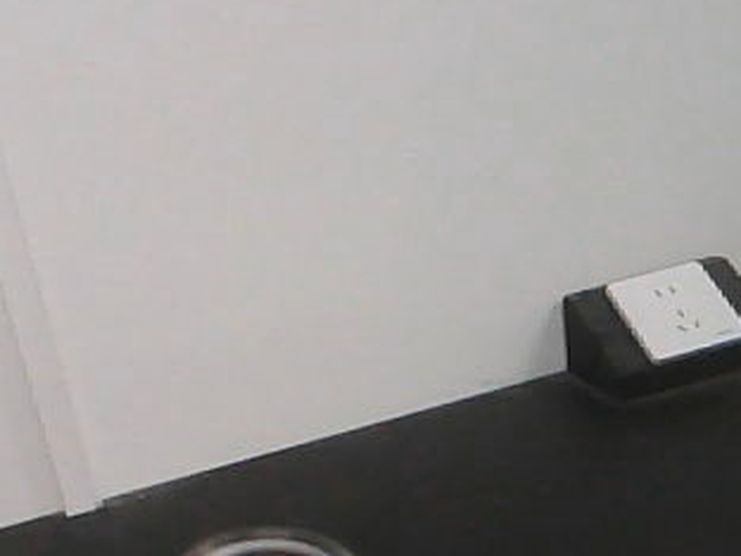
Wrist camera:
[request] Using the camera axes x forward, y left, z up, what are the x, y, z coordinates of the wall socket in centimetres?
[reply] (97.2, -34.0, 8.2)
